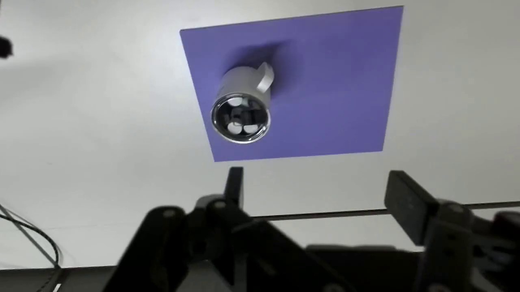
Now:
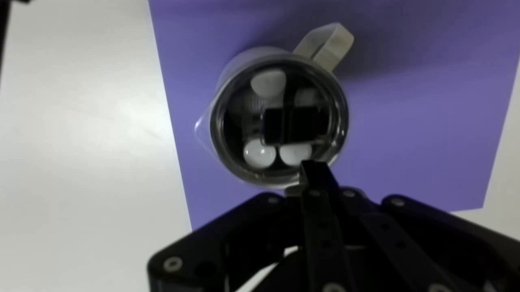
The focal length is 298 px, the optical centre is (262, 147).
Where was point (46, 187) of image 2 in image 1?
[138, 132]
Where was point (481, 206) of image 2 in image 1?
[381, 149]
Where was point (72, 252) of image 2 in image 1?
[152, 164]
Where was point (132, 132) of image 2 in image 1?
[178, 107]
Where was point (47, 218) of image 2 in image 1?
[139, 147]
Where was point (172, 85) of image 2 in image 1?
[197, 85]
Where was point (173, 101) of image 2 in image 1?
[198, 92]
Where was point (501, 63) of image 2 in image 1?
[385, 71]
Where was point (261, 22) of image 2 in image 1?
[241, 53]
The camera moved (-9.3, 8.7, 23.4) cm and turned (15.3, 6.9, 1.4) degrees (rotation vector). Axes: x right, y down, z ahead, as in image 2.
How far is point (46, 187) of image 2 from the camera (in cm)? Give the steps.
Match in image 1: (138, 132)
Lens distortion: small
Without the rotation = (138, 132) rotated by (-15.3, -6.9, -1.4) degrees = (90, 218)
Shift in x = 90 - 46 = 44 px
Pixels from centre = 90 - 262 = -172 px
Depth = (focal length * move right - pixels from centre * move ahead) / shift = (298 * (-9.3) - (-172) * 23.4) / 44 = (-2771.4 - (-4024.8)) / 44 = 1253.4 / 44 = 28.5 cm
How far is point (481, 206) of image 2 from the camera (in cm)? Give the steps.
Match in image 1: (381, 149)
Lens distortion: small
Without the rotation = (381, 149) rotated by (-15.3, -6.9, -1.4) degrees = (345, 226)
Shift in x = 345 - 481 = -136 px
Pixels from centre = 345 - 262 = 83 px
Depth = (focal length * move right - pixels from centre * move ahead) / shift = (298 * (-9.3) - 83 * 23.4) / (-136) = (-2771.4 - 1942.2) / (-136) = -4713.6 / (-136) = 34.7 cm
